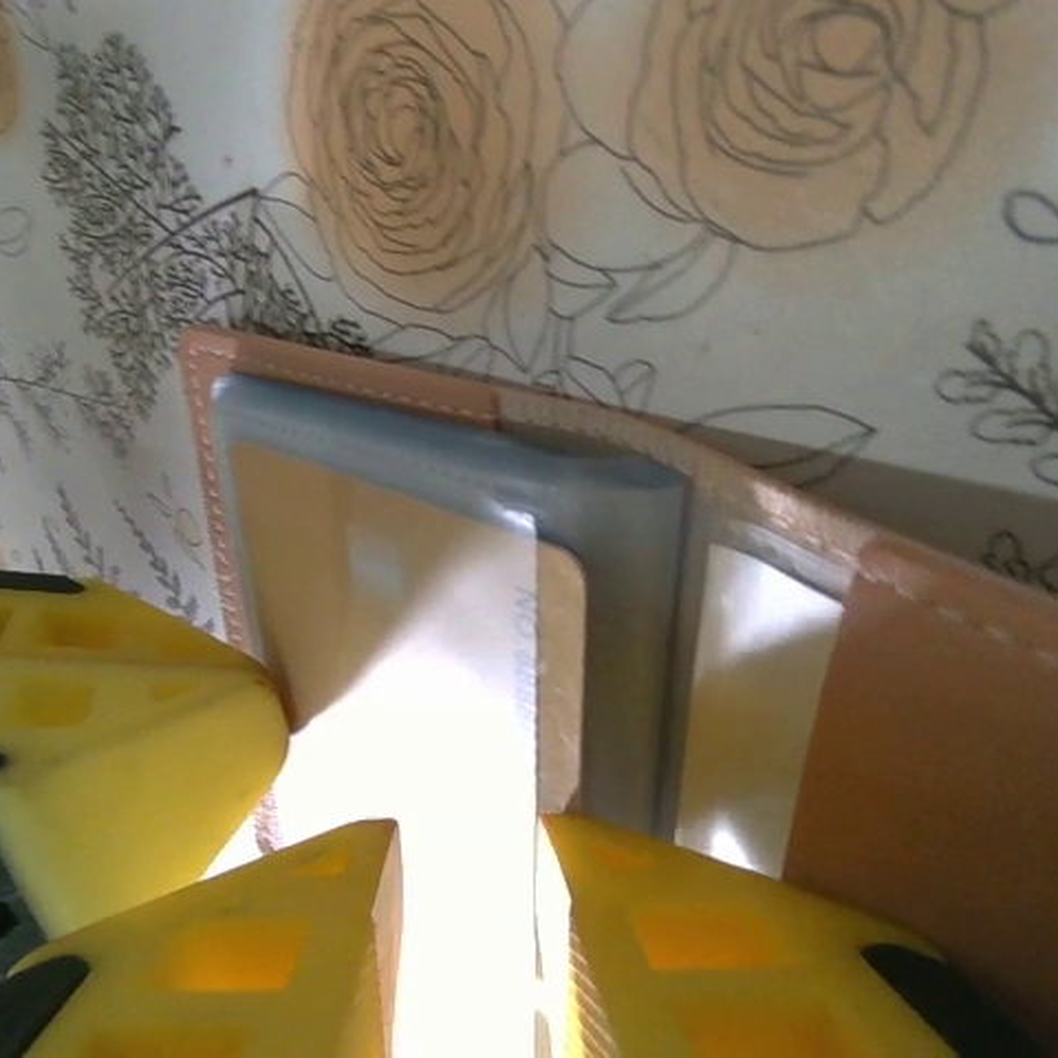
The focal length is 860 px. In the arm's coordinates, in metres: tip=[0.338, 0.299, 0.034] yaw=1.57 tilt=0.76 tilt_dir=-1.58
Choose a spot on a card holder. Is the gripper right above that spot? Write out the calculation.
Card holder: pixel (946, 728)
Spot straight below the gripper: (523, 813)
Error right in the picture ≈ 0.038 m
Error up in the picture ≈ 0.029 m
Picture right, in the arm's axes = (cos(yaw), sin(yaw)) = (cos(1.57), sin(1.57)) = (0.001, 1.000)
Picture up, in the arm's axes = (-sin(yaw), cos(yaw)) = (-1.000, 0.001)
Move = error right × picture right + error up × picture up = 0.038 × (0.001, 1.000) + 0.029 × (-1.000, 0.001) = (-0.029, 0.038) m
Target = tip + move = (0.338, 0.299) + (-0.029, 0.038) = (0.309, 0.337) m
Length of the move = √((-0.029)² + 0.038²) = 0.048 m
Lined up (within 0.02 m)? 0.048 ≥ 0.02, so no
